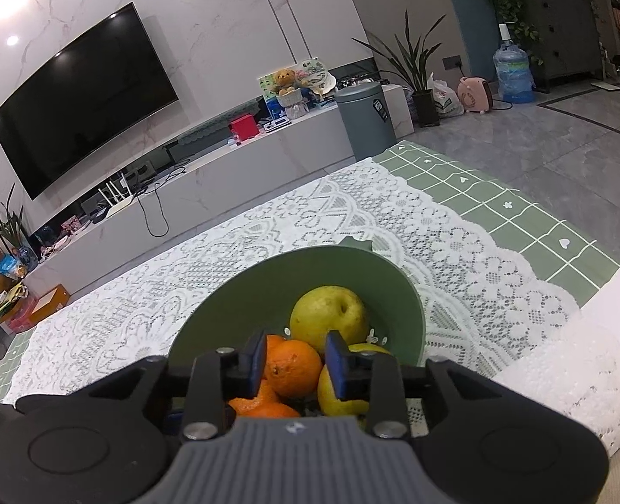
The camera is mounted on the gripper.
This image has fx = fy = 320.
Give me the range from the camera to the orange near (295, 367). I need it in cm.
Answer:
approx. 22.1 centimeters
Point (429, 63) is how far from the camera in cm?
Answer:
approx. 185.8 centimeters
Tell me if point (268, 261) is beyond 10 centimeters from the camera.
Answer:
yes
